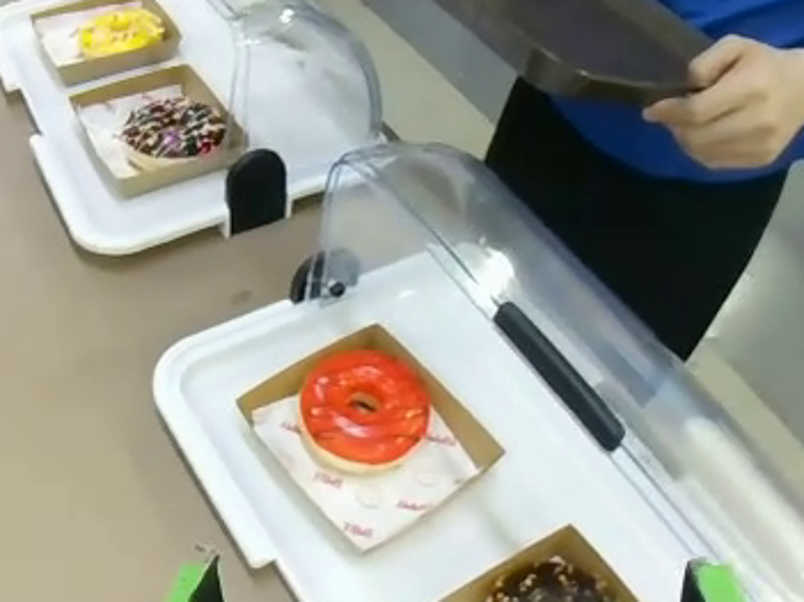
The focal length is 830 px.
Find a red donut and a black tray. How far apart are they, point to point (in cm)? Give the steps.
Red donut: pixel (360, 404), depth ≈ 58.2 cm
Black tray: pixel (576, 28), depth ≈ 62.6 cm
Offset across the image ≈ 33.9 cm
Depth offset = 62.6 − 58.2 = 4.4 cm
Total distance = √(offset across the image² + depth offset²) = √(33.9² + 4.4²) = 34.2 cm
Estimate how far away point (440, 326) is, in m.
0.657
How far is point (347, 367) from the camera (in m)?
0.576
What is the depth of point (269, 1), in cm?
60.1
